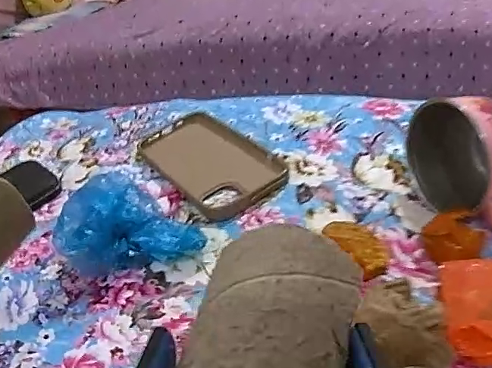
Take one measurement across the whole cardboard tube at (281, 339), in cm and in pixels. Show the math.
Actual size ~ 4.0 cm
Edges: (193, 323), (347, 352)
Apparent size = sqrt((347 - 193)**2 + (352 - 323)**2) = 157 px
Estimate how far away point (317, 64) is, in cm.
95.1
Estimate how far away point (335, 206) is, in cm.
32.1
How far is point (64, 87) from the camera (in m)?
1.17
